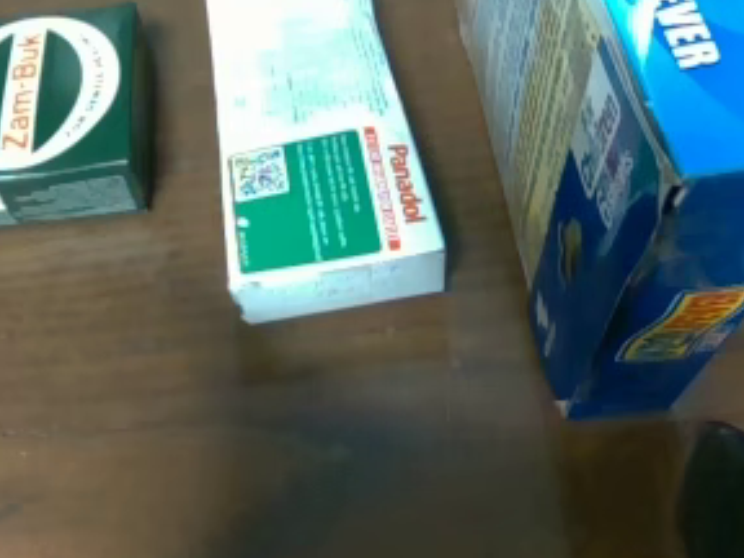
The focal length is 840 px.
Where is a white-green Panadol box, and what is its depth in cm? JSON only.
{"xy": [331, 218], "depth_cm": 20.1}
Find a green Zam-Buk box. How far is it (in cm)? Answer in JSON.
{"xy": [32, 140], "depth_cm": 22.7}
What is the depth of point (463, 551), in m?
0.179
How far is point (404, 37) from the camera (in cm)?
26.3
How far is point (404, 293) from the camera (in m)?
0.209
